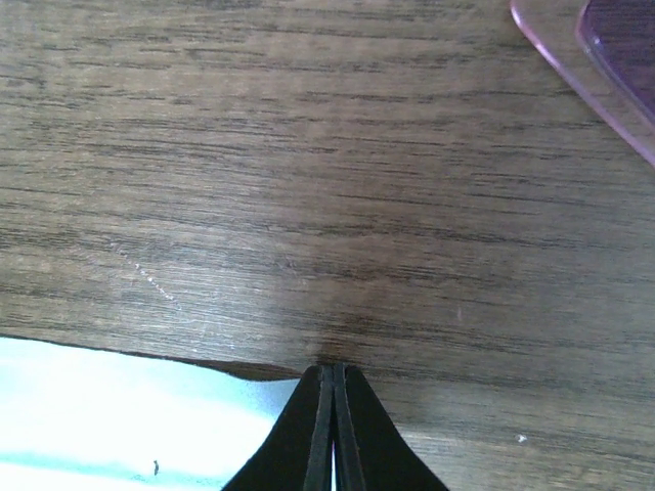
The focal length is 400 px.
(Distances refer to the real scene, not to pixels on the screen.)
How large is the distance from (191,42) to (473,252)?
7.2cm

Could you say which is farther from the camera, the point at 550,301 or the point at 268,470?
the point at 550,301

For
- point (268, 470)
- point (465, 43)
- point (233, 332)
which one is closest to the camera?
point (268, 470)

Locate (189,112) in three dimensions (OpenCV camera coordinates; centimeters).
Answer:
(-2.9, -2.8, 8.4)

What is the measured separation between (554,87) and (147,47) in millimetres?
81

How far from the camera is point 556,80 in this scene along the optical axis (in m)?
0.075

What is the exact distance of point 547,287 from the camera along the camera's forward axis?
0.085 metres

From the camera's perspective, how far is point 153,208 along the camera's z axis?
3.54 inches

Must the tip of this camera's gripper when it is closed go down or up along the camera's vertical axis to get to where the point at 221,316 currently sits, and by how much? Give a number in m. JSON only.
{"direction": "up", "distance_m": 0.017}

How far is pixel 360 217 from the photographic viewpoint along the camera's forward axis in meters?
0.086

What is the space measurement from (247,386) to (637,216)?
0.309 ft

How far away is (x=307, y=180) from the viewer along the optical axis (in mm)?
85

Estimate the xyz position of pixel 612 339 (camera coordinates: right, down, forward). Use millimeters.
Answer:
(63, 21, 87)

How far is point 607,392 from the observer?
9.0cm

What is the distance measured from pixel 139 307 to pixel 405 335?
6.4 cm

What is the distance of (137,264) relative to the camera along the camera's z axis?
3.71 inches

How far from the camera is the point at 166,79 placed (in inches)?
3.24

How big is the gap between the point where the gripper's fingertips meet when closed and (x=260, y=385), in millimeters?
18

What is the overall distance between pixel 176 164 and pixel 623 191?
0.303ft

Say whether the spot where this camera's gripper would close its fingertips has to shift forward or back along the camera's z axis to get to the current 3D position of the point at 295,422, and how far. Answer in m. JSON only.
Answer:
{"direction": "back", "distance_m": 0.029}

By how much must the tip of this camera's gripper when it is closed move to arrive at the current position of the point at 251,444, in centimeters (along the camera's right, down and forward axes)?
(-2.1, 1.8, 0.9)

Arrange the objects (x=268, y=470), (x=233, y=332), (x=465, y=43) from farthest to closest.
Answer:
1. (x=233, y=332)
2. (x=465, y=43)
3. (x=268, y=470)

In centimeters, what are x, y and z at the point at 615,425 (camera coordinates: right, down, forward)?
(6.8, 4.2, 9.2)

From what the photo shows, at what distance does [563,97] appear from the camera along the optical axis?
0.247 ft

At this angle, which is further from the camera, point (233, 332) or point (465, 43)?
point (233, 332)

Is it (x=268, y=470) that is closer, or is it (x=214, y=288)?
(x=268, y=470)
